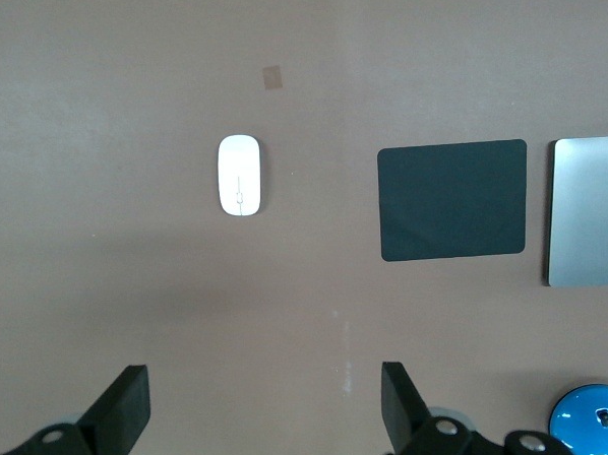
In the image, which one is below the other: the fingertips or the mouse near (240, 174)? In the image, the fingertips are below the mouse near (240, 174).
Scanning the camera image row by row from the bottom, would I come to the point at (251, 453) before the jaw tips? Yes.
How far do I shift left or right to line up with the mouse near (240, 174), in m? It's 0.061 m to the left.
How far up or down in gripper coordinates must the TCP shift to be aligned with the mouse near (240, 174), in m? Go 0.094 m up.
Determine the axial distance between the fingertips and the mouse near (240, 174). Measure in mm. Around 391 mm to go.
